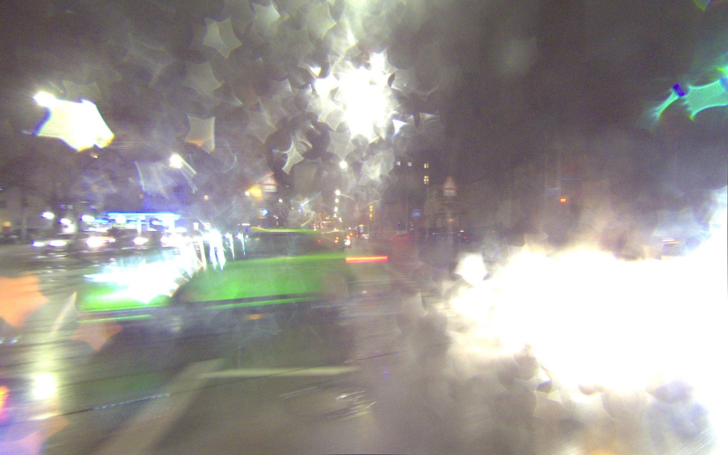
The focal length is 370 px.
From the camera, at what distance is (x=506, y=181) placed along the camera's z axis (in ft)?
111

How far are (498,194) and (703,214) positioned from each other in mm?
21055

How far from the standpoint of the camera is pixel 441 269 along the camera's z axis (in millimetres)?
12679

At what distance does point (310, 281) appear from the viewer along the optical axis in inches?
234

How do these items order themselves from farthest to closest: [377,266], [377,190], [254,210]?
[377,190], [254,210], [377,266]

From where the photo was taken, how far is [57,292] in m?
7.79

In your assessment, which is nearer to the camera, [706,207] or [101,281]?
[101,281]

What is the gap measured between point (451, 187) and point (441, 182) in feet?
2.04

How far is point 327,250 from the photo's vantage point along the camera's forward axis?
615 cm

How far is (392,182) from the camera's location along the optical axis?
218 ft

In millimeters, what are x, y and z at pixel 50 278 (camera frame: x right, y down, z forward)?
(-8588, 1252, 10153)

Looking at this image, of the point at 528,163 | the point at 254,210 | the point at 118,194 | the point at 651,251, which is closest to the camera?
the point at 651,251

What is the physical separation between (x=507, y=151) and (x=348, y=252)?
1223 inches

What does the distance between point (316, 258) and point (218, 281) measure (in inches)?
58.9

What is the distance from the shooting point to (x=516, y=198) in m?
33.7

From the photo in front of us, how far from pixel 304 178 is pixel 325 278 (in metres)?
15.7

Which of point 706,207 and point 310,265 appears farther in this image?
point 706,207

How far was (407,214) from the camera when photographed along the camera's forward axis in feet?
82.0

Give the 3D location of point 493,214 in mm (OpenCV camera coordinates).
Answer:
(12323, -1474, 36423)

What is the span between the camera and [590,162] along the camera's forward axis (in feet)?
93.6

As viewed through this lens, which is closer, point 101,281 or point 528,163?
point 101,281

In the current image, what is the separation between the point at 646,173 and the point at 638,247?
41.3 metres

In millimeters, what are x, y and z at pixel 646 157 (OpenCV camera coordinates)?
(28296, -7053, 37727)
